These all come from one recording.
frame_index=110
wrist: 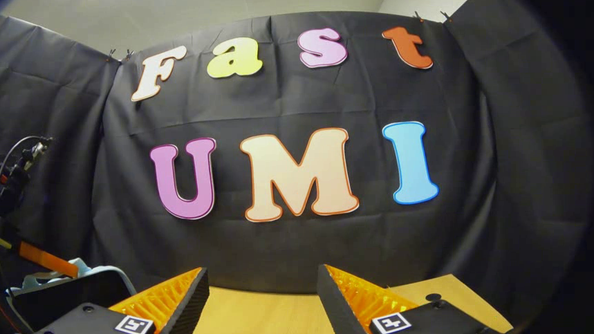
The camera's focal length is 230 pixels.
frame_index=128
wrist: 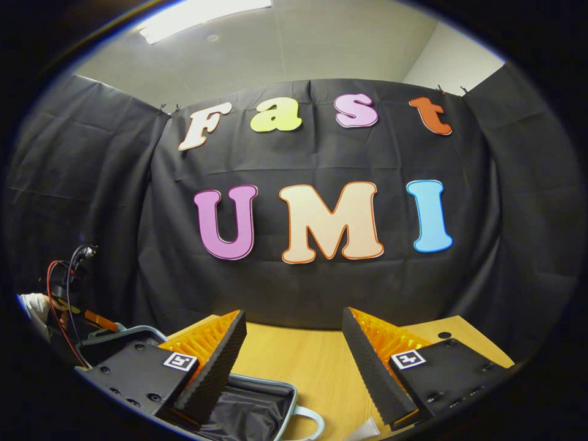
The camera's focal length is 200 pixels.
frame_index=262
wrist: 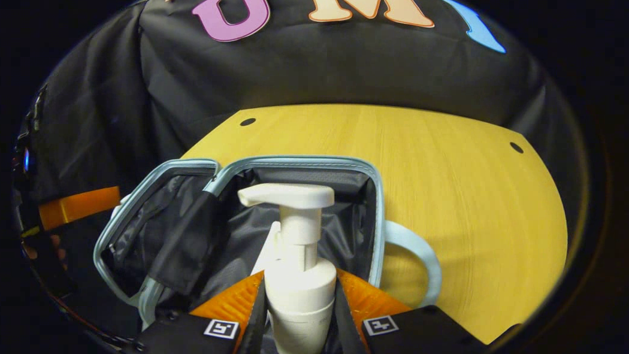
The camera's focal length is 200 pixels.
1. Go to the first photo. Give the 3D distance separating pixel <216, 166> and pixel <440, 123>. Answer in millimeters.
~838 mm
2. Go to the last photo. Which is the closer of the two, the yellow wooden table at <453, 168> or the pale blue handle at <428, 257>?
The pale blue handle
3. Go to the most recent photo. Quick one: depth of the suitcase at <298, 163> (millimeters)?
~289 mm
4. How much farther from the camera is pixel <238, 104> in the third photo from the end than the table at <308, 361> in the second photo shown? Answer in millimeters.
291 mm
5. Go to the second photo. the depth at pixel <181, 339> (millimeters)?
~86 mm
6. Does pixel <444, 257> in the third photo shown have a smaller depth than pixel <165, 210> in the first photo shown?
Yes
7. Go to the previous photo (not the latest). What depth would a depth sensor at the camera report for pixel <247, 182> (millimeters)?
~744 mm
